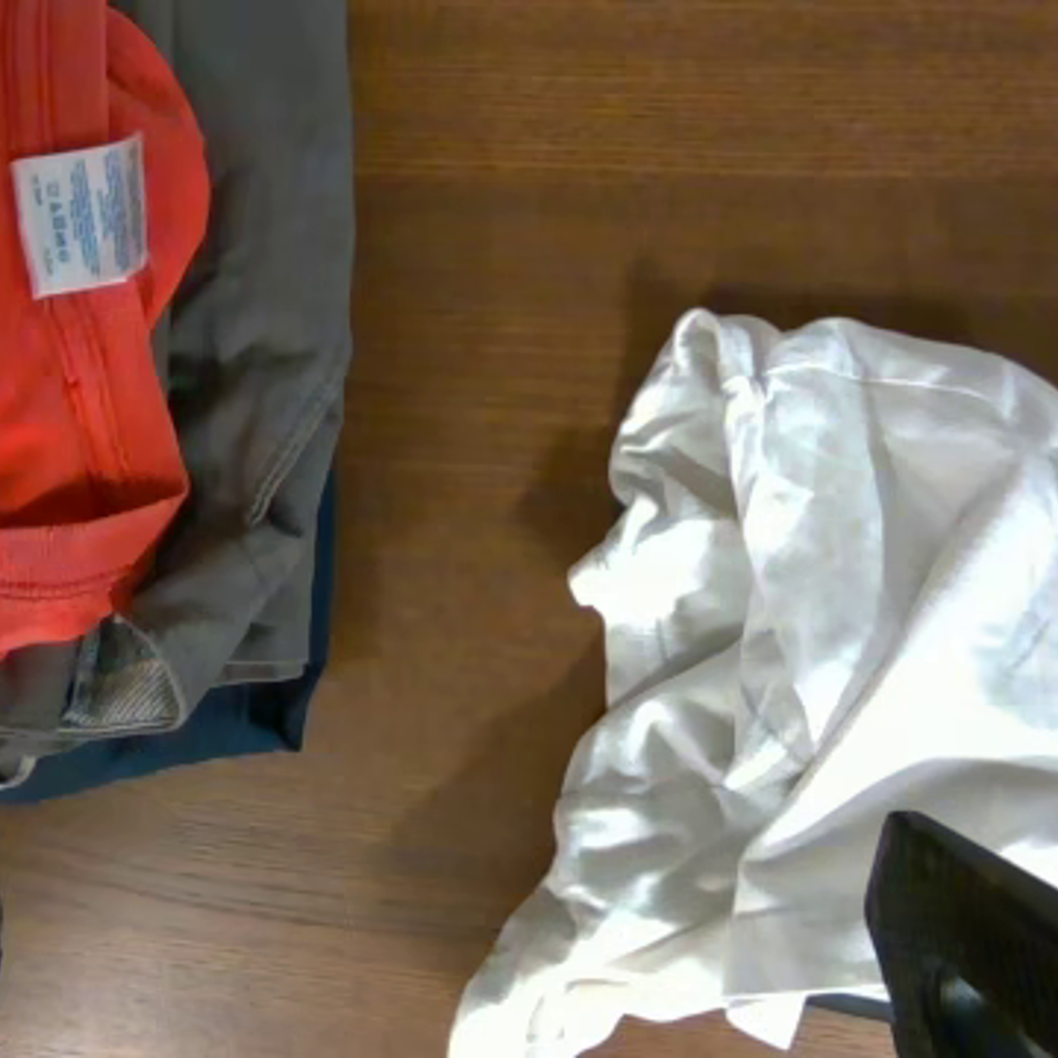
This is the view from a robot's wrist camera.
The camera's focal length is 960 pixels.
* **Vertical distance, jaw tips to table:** 23.3 cm
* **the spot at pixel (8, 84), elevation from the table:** 9.7 cm
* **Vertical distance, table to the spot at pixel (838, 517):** 4.1 cm
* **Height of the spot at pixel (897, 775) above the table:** 4.7 cm
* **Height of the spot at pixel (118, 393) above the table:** 8.4 cm
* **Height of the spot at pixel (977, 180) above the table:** 0.0 cm
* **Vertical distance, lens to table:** 32.4 cm
